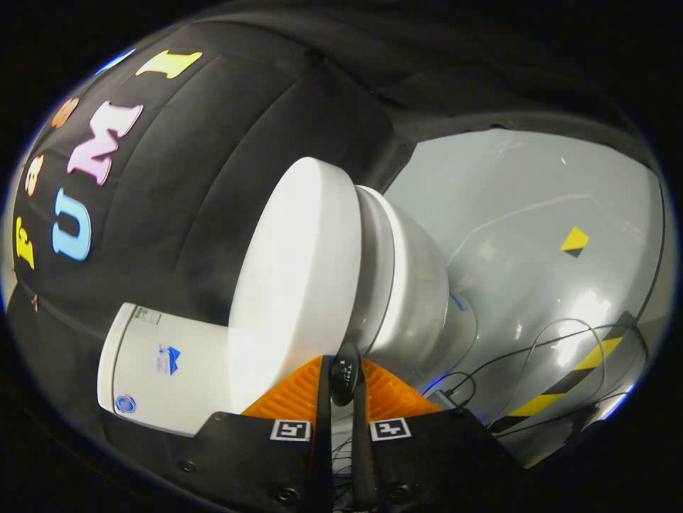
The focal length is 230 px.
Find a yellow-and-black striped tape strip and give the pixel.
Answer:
(574, 373)

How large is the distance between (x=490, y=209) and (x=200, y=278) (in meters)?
0.995

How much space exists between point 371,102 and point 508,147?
0.531 metres

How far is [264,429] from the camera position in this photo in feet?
0.192

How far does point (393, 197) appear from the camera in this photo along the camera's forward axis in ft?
2.549

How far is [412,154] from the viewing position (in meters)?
0.781

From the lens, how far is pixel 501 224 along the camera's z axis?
0.418 meters

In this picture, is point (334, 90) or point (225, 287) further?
point (225, 287)

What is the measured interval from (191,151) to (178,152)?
5.1cm

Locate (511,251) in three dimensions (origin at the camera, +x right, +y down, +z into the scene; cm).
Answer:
(34.0, -1.5, 38.0)

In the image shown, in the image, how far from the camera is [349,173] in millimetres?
821

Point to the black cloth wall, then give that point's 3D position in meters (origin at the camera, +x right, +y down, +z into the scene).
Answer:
(200,177), at (-0.463, -0.302, 0.629)

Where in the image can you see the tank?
(164, 371)

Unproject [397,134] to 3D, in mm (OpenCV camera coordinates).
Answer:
(222, -564, 801)

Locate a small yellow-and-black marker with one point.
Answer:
[574,241]

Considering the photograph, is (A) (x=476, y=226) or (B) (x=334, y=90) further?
(B) (x=334, y=90)

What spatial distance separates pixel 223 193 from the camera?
2.258 feet

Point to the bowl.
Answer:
(425, 300)

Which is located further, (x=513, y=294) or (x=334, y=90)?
(x=334, y=90)

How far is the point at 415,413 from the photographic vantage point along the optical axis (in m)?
0.076

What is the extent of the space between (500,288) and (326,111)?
2.621 ft

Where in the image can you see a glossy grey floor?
(520, 214)

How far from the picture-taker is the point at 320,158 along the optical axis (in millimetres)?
753
